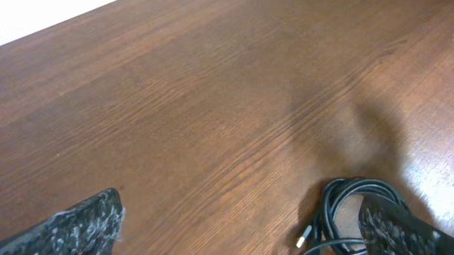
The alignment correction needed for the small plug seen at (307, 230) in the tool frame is 3.0 in right and 7.4 in down.
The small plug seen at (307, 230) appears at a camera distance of 12.0 in.
